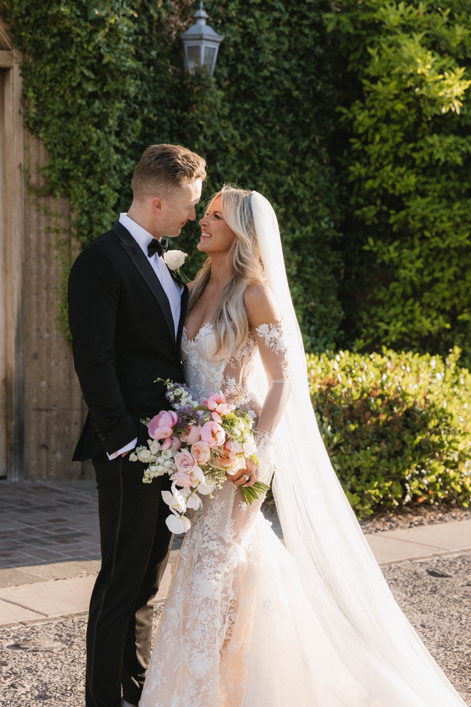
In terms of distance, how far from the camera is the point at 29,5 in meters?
6.82

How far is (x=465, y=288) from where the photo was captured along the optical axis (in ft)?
28.5

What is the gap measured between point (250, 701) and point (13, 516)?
357cm

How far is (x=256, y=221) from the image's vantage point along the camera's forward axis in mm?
3295

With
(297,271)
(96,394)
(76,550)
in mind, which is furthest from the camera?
(297,271)

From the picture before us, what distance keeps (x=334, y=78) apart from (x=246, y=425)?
21.8 ft

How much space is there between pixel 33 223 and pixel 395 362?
3.12 meters

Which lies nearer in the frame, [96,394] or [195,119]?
[96,394]

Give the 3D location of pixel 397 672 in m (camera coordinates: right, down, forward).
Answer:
(0.57, 1.11, 3.15)

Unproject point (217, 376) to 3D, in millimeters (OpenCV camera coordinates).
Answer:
(-67, 85, 3301)

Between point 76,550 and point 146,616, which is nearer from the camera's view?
point 146,616

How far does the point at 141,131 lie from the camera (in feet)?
25.2

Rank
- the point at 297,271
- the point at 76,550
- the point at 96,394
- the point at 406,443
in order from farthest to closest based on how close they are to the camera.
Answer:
1. the point at 297,271
2. the point at 406,443
3. the point at 76,550
4. the point at 96,394

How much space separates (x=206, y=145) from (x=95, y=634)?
219 inches

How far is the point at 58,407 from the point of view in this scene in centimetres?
733

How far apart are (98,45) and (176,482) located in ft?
16.4

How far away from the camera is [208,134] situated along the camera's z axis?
7904mm

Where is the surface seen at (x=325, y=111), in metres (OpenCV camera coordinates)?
(0.88, -2.35, 8.96)

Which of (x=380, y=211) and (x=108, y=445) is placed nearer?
(x=108, y=445)

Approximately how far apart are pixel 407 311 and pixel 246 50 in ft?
9.44

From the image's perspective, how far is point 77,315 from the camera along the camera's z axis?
299 cm

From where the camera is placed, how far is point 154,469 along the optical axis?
2903mm

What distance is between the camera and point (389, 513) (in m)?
6.70
